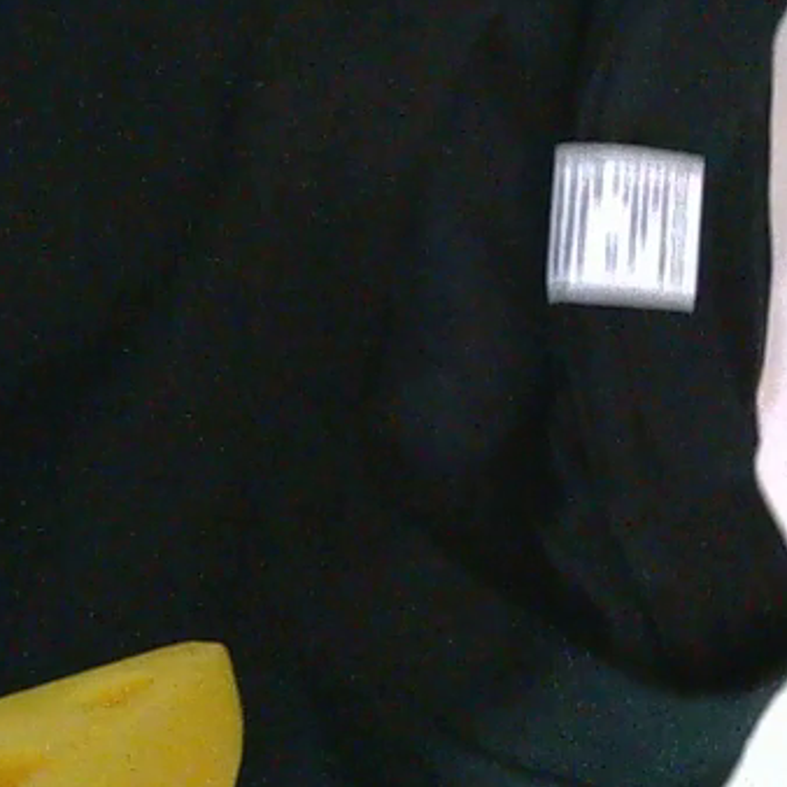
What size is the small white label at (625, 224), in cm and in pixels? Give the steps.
True size ≈ 3.0 cm
Edges: (620, 307), (630, 146)
Size in the image = √((630 - 620)² + (307 - 146)²) = 161 px
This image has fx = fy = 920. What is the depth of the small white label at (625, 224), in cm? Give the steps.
Depth = focal length · true size / size in the image = 920 · 3.0 / 161 = 17.1 cm
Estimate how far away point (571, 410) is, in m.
0.166
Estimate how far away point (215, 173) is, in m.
0.165
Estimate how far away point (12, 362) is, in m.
0.156
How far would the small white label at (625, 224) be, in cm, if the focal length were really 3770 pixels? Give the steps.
Depth = focal length · true size / size in the image = 3770 · 3.0 / 161 = 70.2 cm
